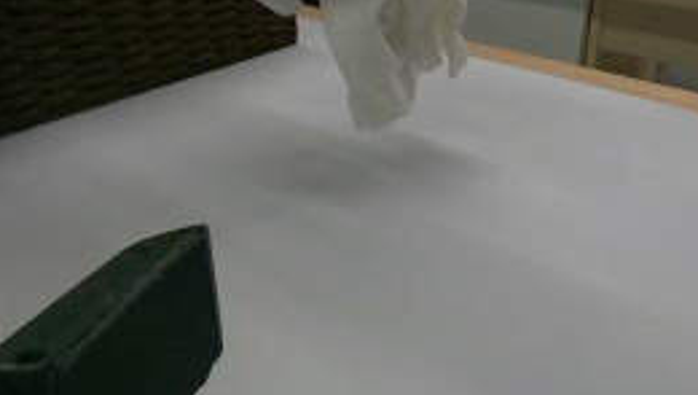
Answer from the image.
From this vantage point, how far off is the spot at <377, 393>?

About 0.195 m.

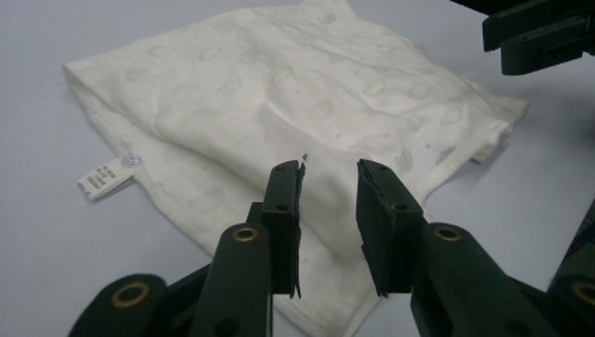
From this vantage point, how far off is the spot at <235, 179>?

About 0.180 m.

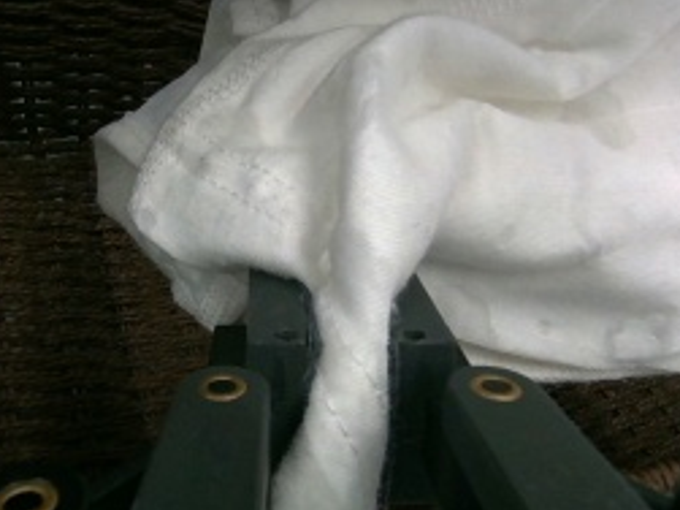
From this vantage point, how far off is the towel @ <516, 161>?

About 0.099 m.

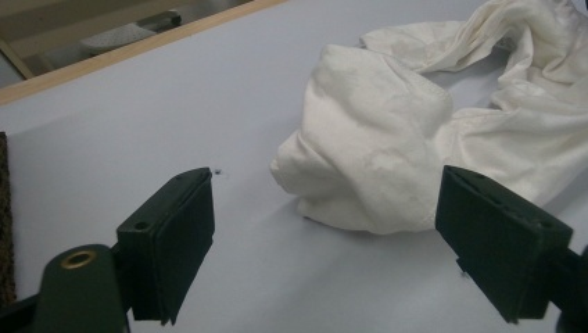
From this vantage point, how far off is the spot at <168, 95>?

About 0.283 m.

